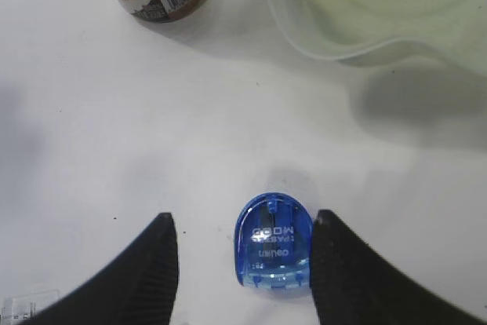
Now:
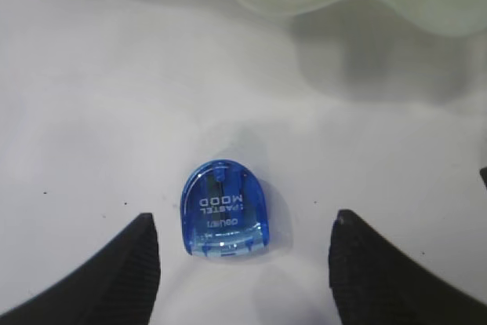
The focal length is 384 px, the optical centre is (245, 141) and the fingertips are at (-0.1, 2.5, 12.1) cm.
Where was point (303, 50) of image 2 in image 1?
[358, 99]
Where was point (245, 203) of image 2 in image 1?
[296, 236]
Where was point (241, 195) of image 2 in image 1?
[292, 227]
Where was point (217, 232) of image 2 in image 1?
[268, 263]
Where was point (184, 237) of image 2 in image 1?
[236, 266]
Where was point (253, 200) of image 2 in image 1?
[304, 235]
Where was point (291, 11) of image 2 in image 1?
[340, 55]
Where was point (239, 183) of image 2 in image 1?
[291, 216]
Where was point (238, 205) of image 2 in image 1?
[289, 236]
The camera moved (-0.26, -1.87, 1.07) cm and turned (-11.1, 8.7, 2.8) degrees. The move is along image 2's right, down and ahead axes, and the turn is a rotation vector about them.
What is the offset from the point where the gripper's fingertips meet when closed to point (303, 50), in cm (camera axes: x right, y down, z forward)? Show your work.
Same point in image 1: (358, 99)
Lens distortion: small
With the camera's turn undone = (358, 99) rotated by (11.1, -8.7, -2.8) degrees = (296, 19)
Shift in y = 19 - 50 = -31 px
Pixels from centre = 19 - 141 = -122 px
Depth = (focal length * move down - pixels from centre * move ahead) / shift = (384 * (-1.87) - (-122) * 1.07) / (-31) = (-718.08 - (-130.54)) / (-31) = -587.54 / (-31) = 19.0 cm
Right of the camera = (x - centre x) * depth / focal length = (303 - 245) * 19.0 / 384 = 2.9 cm
Down from the camera = (y - centre y) * depth / focal length = (50 - 141) * 19.0 / 384 = -4.5 cm
From the fingertips = (right, down, depth) - fingertips = (2.9, -4.5, 19.0) - (-0.1, 2.5, 12.1) = (3.0, -7.0, 6.9) cm
Would the fingertips close on that exact spot? no
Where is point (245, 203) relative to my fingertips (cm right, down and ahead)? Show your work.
Same point in image 1: (296, 236)
Lens distortion: small
With the camera's turn undone = (296, 236) rotated by (11.1, -8.7, -2.8) degrees = (239, 158)
Shift in y = 158 - 203 = -45 px
Pixels from centre = 158 - 141 = 17 px
Depth = (focal length * move down - pixels from centre * move ahead) / shift = (384 * (-1.87) - 17 * 1.07) / (-45) = (-718.08 - 18.19) / (-45) = -736.27 / (-45) = 16.4 cm
Right of the camera = (x - centre x) * depth / focal length = (245 - 245) * 16.4 / 384 = 0.0 cm
Down from the camera = (y - centre y) * depth / focal length = (203 - 141) * 16.4 / 384 = 2.6 cm
From the fingertips = (right, down, depth) - fingertips = (0.0, 2.6, 16.4) - (-0.1, 2.5, 12.1) = (0.1, 0.1, 4.3) cm
Would the fingertips close on that exact spot? no
